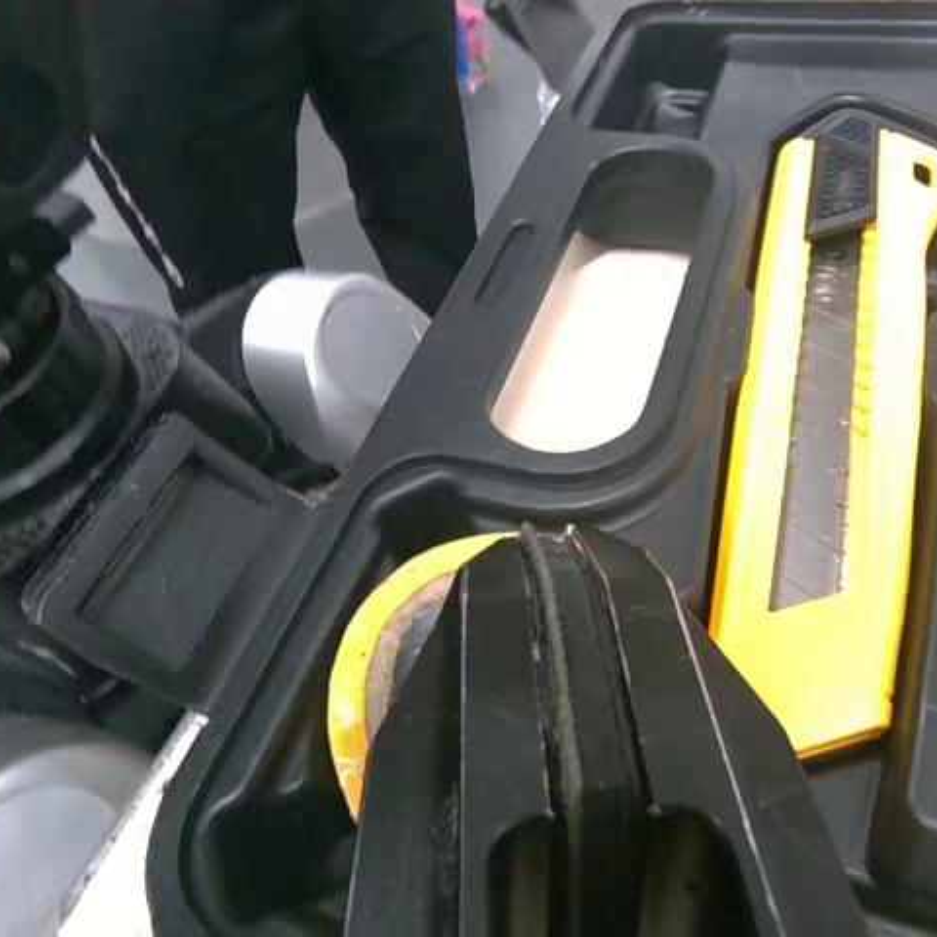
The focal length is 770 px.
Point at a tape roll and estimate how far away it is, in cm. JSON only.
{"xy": [385, 633], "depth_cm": 10.0}
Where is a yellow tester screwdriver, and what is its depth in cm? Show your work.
Position in the image: (811, 584)
Opposite edges: (736, 422), (916, 443)
Apparent size = sqrt((916 - 736)^2 + (443 - 422)^2) = 181 px
Physical size ≈ 2.6 cm
Depth = focal length * physical size / apparent size = 770 * 2.6 / 181 = 11.1 cm
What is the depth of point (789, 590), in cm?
10.6
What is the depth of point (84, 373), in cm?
20.5
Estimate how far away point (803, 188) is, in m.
0.15
